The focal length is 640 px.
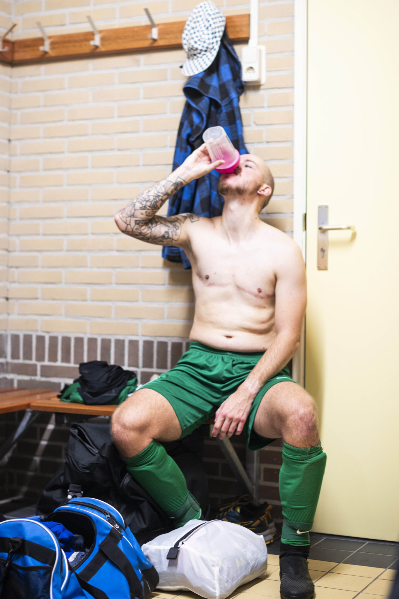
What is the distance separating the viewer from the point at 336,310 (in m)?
2.67

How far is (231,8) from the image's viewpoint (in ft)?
9.16

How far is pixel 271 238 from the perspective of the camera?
252 centimetres

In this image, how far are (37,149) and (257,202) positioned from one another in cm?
127

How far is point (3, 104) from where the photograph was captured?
3184mm

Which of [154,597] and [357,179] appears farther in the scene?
[357,179]

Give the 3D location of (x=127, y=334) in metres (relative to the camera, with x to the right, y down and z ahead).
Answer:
(-0.34, 0.17, 3.01)

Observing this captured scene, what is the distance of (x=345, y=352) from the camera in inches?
105

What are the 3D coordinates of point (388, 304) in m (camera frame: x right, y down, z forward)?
(0.76, 0.02, 2.60)

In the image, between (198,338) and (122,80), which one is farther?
(122,80)

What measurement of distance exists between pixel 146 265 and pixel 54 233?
534mm

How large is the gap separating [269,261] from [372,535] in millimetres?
1193

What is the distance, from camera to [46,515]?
2421 millimetres

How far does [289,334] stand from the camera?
2381 millimetres

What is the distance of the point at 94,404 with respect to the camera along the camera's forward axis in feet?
8.75

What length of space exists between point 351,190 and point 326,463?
1.10m

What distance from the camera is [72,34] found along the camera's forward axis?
3.06 metres

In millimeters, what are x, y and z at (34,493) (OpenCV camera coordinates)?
(-812, 952, 3158)

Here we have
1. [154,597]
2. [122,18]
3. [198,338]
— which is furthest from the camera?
[122,18]

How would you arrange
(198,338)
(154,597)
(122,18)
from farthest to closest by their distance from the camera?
(122,18) → (198,338) → (154,597)

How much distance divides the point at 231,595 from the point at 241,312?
991mm

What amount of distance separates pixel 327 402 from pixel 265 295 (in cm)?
55
